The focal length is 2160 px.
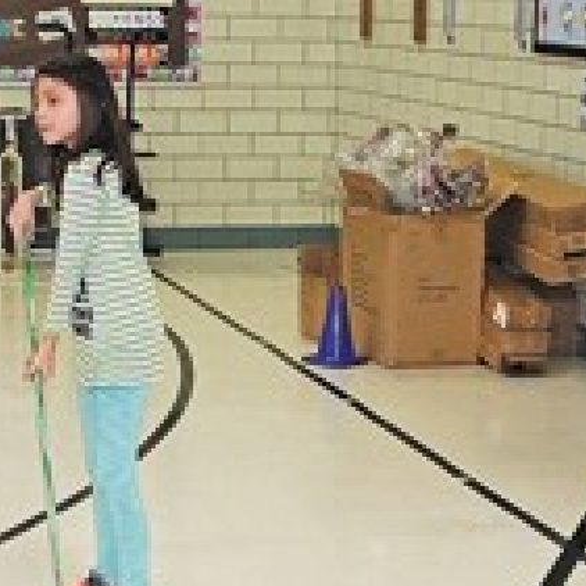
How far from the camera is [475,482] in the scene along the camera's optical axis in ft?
24.0

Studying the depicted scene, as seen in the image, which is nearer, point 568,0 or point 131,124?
point 568,0

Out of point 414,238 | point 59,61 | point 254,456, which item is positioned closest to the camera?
point 59,61

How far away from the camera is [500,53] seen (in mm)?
10792

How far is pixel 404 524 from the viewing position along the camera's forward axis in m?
6.71

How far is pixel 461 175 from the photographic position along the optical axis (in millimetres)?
9462

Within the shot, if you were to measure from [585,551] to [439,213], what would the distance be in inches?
128

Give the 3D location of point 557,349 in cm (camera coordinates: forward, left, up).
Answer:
(969, -118, -25)

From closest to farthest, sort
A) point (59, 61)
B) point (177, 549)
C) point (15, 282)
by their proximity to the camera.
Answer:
point (59, 61) → point (177, 549) → point (15, 282)

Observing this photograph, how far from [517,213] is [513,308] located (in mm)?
494

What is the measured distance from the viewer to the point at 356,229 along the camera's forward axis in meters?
9.60

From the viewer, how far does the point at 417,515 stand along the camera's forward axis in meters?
6.82

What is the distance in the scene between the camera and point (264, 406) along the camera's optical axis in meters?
8.52

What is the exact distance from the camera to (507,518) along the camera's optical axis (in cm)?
682

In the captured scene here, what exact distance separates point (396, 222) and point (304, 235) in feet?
14.2

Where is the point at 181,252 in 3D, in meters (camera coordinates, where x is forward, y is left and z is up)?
(13.29, 0.69, 0.25)

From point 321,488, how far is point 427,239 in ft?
7.52

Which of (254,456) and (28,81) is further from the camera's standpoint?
(28,81)

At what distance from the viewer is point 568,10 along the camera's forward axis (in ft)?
32.6

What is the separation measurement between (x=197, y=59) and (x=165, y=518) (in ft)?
22.2

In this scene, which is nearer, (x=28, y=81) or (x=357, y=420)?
(x=357, y=420)

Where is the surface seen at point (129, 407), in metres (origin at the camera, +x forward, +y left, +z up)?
(5.23, 0.40, -0.28)

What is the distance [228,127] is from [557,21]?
3.60 m
